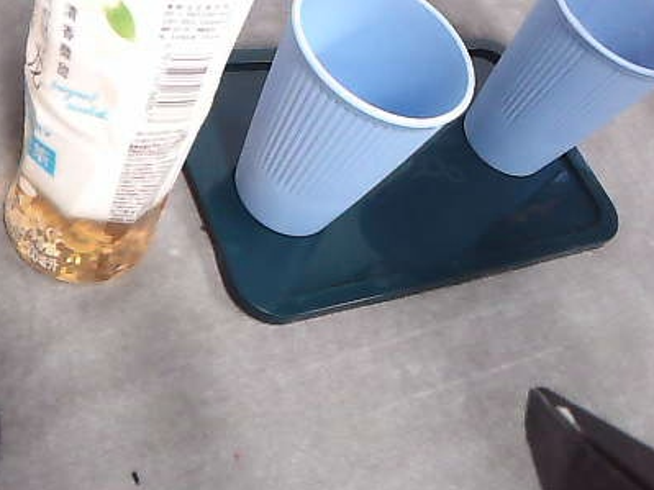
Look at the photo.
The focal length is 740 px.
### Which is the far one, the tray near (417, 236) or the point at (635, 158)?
point at (635, 158)

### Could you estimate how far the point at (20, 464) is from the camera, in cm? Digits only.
28.4

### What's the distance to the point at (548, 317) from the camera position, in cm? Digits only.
44.7

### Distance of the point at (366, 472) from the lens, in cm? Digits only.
34.9

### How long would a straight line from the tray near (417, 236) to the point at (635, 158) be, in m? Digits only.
0.224

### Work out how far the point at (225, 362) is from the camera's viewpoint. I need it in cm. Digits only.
34.3

